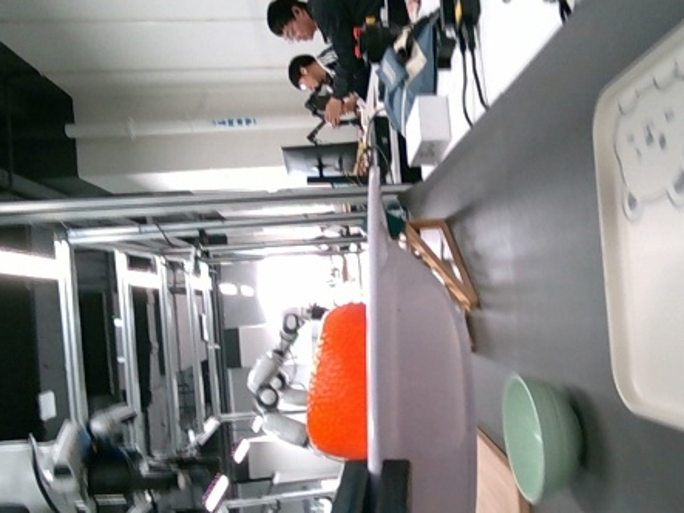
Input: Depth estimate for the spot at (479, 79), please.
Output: It's about 952 mm away.
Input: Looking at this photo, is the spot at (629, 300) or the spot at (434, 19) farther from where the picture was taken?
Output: It would be the spot at (434, 19).
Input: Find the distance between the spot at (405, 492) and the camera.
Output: 138 mm, roughly.
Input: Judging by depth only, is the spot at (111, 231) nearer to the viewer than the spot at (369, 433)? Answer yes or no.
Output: no
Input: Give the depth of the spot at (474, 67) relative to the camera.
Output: Looks like 954 mm.
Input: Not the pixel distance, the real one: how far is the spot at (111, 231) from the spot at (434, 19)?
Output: roughly 1486 mm
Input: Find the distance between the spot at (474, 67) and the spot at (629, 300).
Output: About 589 mm, straight-line.
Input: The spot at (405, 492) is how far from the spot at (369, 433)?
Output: Approximately 18 mm.
